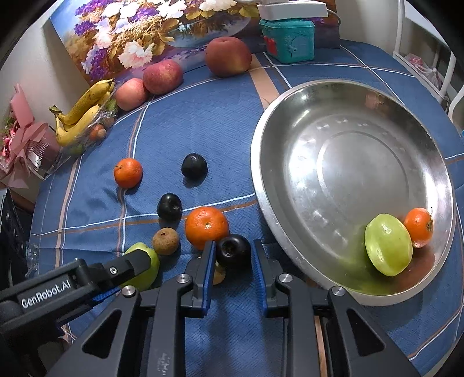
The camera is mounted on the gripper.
<question>To back away from the steel bowl near column 340, row 155, should the gripper move toward the left or right side of the image?</question>
<answer>left</answer>
<question>Suppose the arm on whichever side of the frame is closer handles the green fruit near column 142, row 282. Is that the left-side arm?</question>
<answer>yes</answer>
<question>Pushing the green fruit near column 142, row 282 leftward: does that bring it nearer the image centre?</question>
<answer>no</answer>
